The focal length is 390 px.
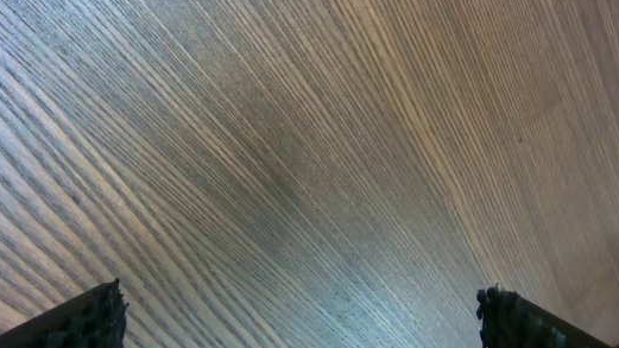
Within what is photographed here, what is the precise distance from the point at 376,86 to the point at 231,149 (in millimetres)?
78

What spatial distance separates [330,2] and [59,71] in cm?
11.5

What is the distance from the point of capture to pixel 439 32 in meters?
0.196

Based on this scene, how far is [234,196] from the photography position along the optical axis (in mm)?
183

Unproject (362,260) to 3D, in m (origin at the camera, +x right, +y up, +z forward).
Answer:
(0.030, -0.049, 0.218)

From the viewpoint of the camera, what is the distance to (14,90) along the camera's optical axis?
14.4 cm

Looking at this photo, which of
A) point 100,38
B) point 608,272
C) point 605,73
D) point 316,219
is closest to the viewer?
point 100,38

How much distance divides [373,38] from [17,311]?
201mm

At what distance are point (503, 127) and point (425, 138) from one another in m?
0.054

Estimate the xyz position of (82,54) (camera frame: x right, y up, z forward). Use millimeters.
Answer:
(-87, 46, 148)

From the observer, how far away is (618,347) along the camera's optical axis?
336mm

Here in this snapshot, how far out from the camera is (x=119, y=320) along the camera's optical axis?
0.094 metres

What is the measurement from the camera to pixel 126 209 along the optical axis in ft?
0.554

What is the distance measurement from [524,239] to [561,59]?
0.117 m

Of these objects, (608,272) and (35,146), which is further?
(608,272)

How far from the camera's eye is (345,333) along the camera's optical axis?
0.228 metres

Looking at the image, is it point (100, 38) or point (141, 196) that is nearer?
point (100, 38)

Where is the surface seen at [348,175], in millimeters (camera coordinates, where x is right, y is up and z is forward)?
(20, -1, 201)

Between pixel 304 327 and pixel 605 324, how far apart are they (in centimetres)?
27.5

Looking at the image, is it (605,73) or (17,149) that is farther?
(605,73)

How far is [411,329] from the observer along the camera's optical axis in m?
0.246

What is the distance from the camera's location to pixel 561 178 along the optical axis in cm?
25.5

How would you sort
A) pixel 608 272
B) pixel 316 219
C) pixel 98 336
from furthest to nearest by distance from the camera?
1. pixel 608 272
2. pixel 316 219
3. pixel 98 336
